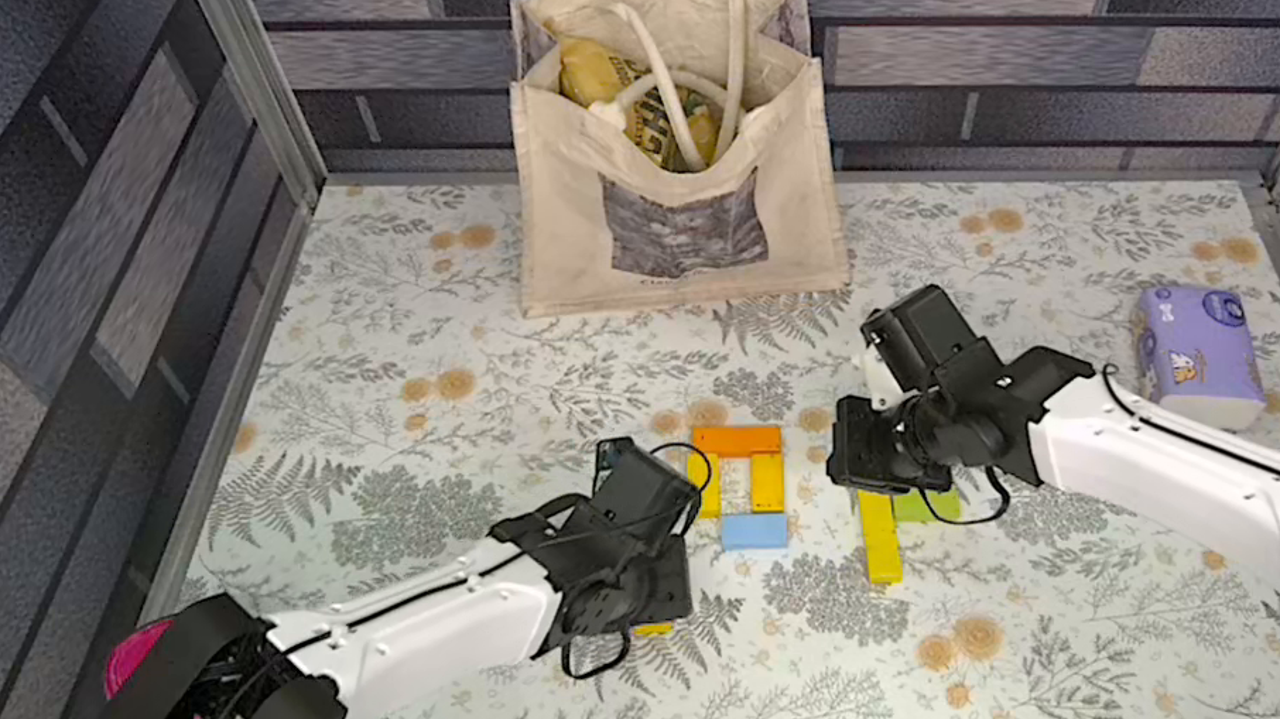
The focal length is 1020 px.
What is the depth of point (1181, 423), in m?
0.576
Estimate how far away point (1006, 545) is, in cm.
94.2
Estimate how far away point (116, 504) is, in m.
0.905
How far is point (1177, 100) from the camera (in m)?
1.199
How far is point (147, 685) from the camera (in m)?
0.454
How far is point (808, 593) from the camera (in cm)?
91.1
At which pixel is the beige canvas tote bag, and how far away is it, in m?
(674, 126), 0.975 m
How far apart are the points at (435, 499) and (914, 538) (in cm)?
45.1
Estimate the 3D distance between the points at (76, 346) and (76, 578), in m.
0.193
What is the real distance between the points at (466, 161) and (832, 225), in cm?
48.9
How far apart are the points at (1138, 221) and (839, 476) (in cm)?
60.8
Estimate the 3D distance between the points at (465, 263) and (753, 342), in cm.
34.1
